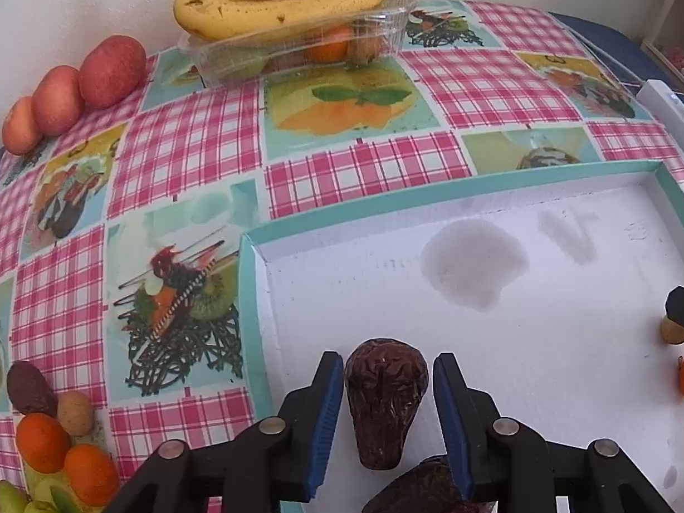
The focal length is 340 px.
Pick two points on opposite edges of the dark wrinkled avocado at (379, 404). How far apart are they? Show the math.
Physical size ≈ 2.8 cm
Endpoints: (348, 404), (419, 404)
Apparent size = 419 - 348 = 71 px
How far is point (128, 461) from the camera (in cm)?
12.6
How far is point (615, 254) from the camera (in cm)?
18.5
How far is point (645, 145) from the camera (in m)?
0.227
